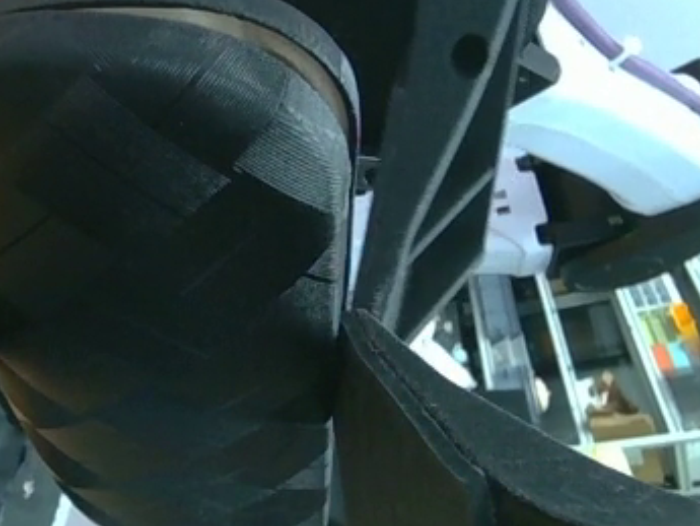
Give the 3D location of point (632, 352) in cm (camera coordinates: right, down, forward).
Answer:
(132.7, 42.1, 464.8)

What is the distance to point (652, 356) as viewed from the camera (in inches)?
182.85

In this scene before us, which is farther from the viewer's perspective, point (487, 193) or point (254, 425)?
point (487, 193)

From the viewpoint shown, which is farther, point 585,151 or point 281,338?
point 585,151

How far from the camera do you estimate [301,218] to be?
0.114m

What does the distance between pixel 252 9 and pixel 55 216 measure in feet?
0.123

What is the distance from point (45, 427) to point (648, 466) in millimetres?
4673

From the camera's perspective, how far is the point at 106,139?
4.10 inches

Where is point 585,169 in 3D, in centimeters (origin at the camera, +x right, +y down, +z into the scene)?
(11.0, -4.6, 45.1)

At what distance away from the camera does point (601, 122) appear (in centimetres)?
41.4

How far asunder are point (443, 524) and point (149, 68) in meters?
0.059

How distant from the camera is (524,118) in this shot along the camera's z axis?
38.6cm

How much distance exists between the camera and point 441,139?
18.2 cm

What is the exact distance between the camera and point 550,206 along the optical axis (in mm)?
547

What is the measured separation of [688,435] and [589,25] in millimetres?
4343

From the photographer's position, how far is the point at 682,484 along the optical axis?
178.87 inches

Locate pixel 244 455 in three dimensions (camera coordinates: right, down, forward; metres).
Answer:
(-0.017, 0.030, 0.138)

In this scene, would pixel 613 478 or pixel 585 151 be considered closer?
pixel 613 478

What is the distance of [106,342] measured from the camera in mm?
121

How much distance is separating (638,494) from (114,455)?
3.38 inches

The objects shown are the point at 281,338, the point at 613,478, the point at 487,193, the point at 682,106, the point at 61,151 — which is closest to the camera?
the point at 613,478

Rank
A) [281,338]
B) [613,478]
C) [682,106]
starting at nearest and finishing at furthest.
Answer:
[613,478], [281,338], [682,106]

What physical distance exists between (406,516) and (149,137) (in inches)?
2.07
